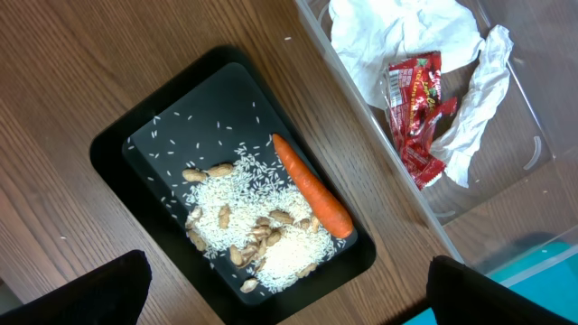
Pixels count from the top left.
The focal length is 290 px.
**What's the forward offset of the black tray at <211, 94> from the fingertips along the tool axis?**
about 24.2 centimetres

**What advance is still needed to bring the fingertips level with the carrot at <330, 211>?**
about 18.8 centimetres

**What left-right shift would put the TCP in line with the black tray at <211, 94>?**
8.4 centimetres left

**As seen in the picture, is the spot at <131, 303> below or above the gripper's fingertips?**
below

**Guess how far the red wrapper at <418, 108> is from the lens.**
about 29.4 centimetres

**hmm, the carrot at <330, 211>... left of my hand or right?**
right

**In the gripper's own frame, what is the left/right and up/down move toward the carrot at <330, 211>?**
4.2 centimetres right, then 11.1 centimetres down

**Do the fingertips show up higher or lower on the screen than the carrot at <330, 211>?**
lower

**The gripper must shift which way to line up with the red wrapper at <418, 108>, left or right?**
right

